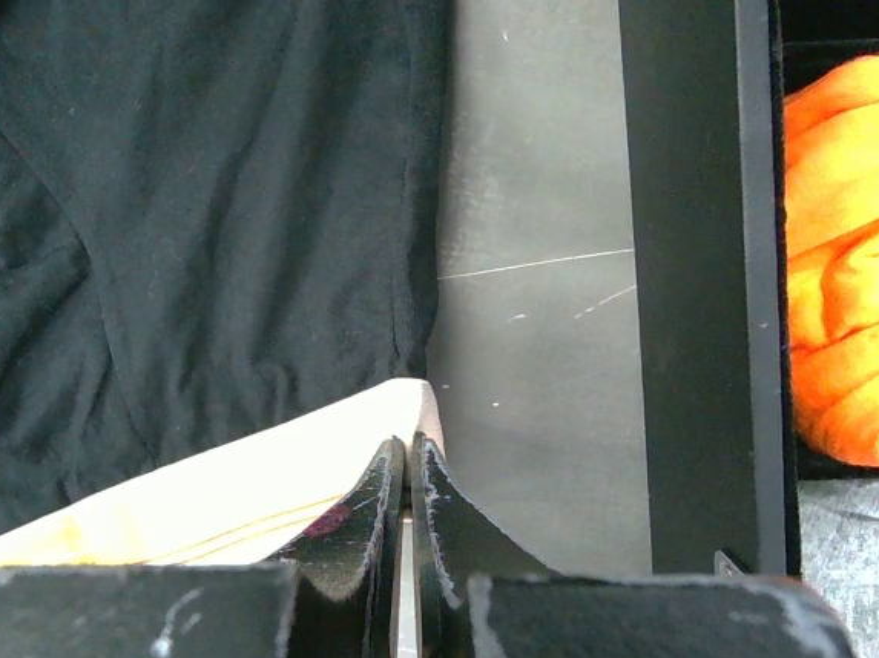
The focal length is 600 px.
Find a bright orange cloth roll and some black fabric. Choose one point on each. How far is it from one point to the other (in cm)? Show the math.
Bright orange cloth roll: pixel (852, 121), depth: about 11.5 cm
Black fabric: pixel (187, 187), depth: about 18.4 cm
Offset across the image: about 15.6 cm
Depth offset = 18.4 - 11.5 = 6.9 cm
Total distance = sqrt(offset across the image^2 + depth offset^2) = sqrt(15.6^2 + 6.9^2) = 17.1 cm
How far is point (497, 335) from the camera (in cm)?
18.6
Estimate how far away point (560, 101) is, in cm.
17.5
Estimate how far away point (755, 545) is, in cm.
11.3
